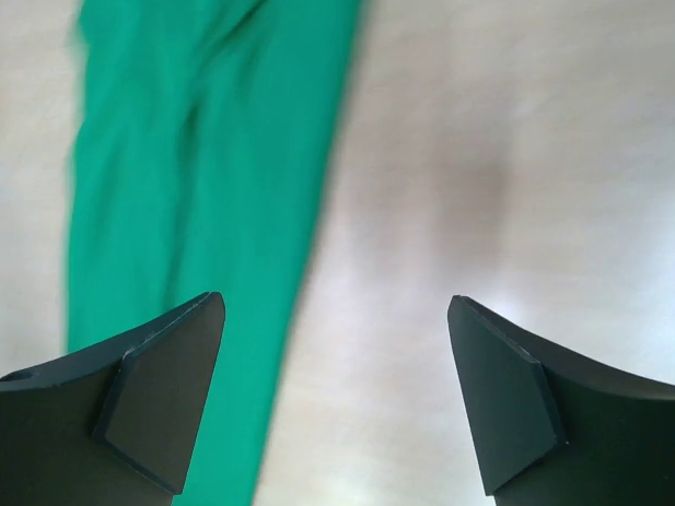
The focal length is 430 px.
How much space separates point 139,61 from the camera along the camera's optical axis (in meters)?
0.29

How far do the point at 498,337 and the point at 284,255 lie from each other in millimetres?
179

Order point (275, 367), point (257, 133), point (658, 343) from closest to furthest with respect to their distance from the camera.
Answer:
point (658, 343) → point (257, 133) → point (275, 367)

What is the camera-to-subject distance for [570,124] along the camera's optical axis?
0.19 metres

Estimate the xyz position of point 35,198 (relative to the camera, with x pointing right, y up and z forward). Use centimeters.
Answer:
(-26.4, 4.8, 37.2)

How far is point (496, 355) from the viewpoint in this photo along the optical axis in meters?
0.10

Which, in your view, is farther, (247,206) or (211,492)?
(211,492)

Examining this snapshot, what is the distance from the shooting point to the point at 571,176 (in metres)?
0.20

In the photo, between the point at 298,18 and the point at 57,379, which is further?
the point at 298,18

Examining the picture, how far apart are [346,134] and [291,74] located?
0.157 ft

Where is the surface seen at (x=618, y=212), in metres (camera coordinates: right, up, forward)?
(0.127, 0.018, 0.191)

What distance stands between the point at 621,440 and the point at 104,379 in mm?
84

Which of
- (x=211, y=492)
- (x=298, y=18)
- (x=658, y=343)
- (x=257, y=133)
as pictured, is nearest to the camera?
(x=658, y=343)

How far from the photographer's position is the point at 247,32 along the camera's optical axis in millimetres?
251

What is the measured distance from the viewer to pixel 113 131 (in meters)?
0.32

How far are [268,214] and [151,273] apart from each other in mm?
119

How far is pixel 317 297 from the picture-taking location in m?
0.27

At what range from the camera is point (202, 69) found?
269 mm

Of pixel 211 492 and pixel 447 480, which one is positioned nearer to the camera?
pixel 447 480

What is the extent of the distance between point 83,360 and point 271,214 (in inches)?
7.33

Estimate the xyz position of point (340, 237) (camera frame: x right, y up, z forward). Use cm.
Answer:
(0.2, 0.9, 25.4)

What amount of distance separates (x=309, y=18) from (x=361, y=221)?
0.379 feet

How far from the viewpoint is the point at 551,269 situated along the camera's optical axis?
208 mm
